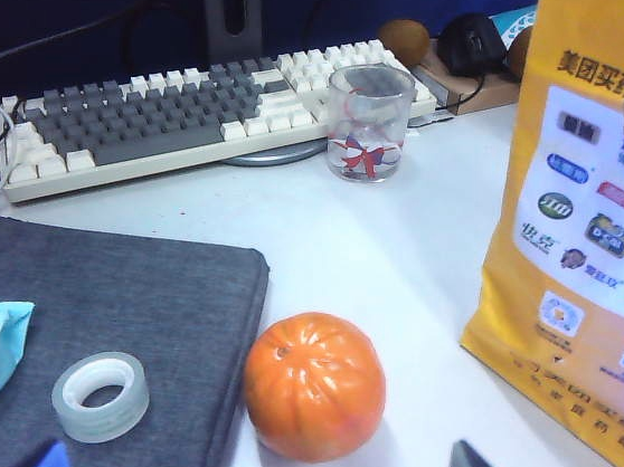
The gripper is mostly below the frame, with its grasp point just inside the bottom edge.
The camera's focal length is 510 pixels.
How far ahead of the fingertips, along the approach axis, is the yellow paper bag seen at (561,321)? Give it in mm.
That'd be 136 mm.
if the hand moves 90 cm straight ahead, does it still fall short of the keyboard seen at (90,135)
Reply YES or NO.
NO
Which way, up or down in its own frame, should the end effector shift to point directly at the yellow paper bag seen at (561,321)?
Move down.
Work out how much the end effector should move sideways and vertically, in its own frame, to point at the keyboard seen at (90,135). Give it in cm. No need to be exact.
Move the gripper 20 cm left and 6 cm down.
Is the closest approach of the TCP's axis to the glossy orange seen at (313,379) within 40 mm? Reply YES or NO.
NO
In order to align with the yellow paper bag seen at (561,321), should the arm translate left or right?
Confirmed: right.
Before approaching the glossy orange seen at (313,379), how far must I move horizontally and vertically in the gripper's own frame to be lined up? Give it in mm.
You'd move 12 mm right and 98 mm down.
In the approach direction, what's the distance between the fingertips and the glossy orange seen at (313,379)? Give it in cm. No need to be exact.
The glossy orange seen at (313,379): 12 cm.
